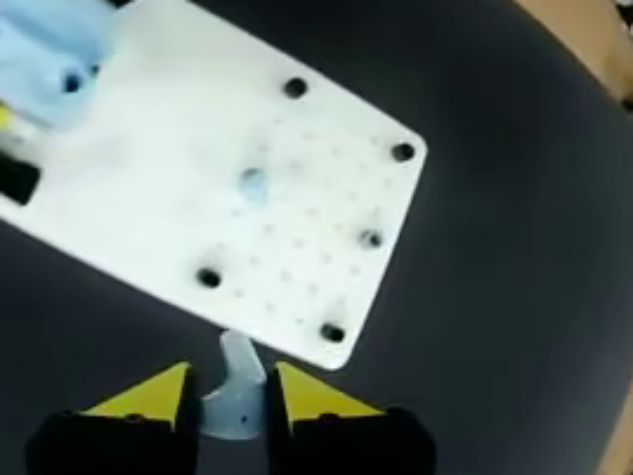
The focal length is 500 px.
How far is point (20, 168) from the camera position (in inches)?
7.95

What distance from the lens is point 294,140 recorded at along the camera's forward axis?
287 mm

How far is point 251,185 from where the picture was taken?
0.858ft

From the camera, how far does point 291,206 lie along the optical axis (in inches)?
11.25

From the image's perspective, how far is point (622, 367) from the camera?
0.438 m

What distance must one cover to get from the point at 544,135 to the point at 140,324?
342 millimetres

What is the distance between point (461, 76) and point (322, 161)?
0.140 meters

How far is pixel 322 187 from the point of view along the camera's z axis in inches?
11.58

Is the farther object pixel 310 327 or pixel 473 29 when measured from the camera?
pixel 473 29

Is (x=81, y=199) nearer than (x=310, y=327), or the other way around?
(x=81, y=199)

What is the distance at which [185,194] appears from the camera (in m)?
0.260

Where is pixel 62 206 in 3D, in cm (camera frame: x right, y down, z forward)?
(-12.9, -1.4, 23.3)

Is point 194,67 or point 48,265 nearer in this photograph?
point 48,265

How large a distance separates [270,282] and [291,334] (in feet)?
0.109

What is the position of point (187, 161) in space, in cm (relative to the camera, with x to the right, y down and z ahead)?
(-6.9, -4.0, 26.1)

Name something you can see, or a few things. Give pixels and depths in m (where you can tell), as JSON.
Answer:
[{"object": "board", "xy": [310, 232], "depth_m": 0.290}, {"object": "small pale earbud", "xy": [232, 360]}]

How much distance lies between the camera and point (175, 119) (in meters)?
0.258

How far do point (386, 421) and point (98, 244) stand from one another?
0.655ft
